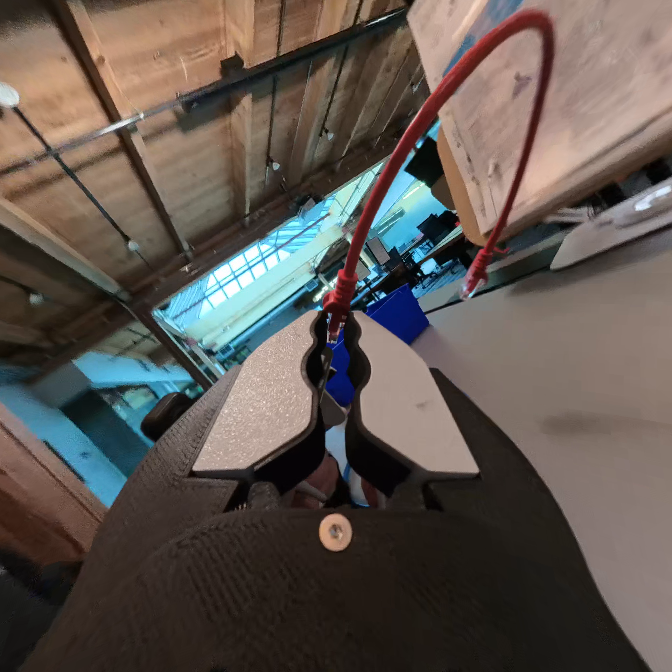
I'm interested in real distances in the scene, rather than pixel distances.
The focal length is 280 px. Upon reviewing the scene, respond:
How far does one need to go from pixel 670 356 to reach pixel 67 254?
440.5 centimetres

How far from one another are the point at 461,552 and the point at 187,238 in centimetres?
587.1

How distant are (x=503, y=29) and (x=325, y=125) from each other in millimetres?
6112

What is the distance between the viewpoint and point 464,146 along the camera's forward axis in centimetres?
43.3

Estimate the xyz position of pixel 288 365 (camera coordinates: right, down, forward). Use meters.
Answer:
(-0.016, 0.010, 0.095)

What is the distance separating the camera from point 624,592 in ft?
0.383

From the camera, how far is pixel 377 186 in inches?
4.07

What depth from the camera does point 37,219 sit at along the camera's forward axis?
2877 mm

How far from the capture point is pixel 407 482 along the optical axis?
64mm

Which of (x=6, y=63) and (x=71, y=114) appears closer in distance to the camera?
(x=6, y=63)

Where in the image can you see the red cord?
(429, 120)

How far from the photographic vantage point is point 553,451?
18.7 centimetres

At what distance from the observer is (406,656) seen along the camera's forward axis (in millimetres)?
38

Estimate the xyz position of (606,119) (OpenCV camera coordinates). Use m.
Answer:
(0.274, -0.220, 0.286)

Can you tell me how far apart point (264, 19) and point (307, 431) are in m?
4.167

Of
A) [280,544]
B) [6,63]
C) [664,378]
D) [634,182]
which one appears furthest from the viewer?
[6,63]

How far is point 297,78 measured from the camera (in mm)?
3659

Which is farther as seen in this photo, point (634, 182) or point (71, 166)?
point (71, 166)
